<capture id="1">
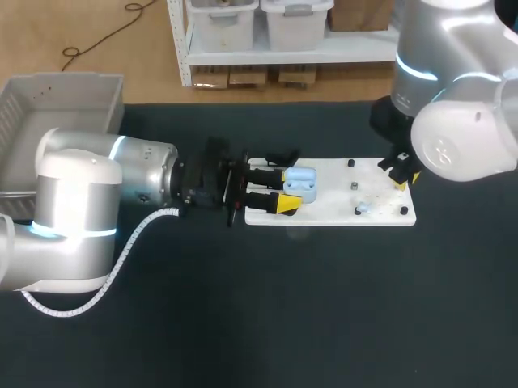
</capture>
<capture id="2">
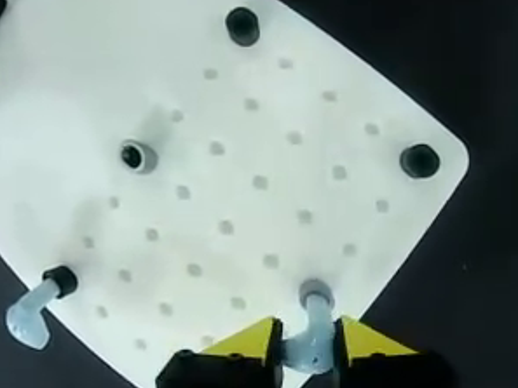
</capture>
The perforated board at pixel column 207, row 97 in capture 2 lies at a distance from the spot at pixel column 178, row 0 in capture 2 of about four centimetres.
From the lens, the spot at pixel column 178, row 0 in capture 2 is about thirteen centimetres away.
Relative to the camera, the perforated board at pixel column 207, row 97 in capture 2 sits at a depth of thirteen centimetres.
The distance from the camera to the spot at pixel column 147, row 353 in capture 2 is thirteen centimetres.
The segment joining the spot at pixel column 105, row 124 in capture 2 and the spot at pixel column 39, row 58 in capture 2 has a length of five centimetres.
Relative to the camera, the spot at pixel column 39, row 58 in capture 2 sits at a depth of fourteen centimetres.
